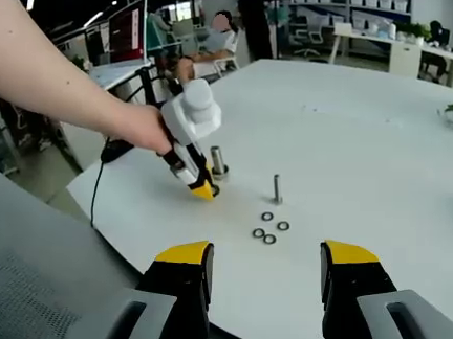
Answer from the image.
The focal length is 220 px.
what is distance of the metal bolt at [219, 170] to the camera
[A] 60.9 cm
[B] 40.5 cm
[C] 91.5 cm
B
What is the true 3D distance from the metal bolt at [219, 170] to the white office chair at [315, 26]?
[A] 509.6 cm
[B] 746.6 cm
A
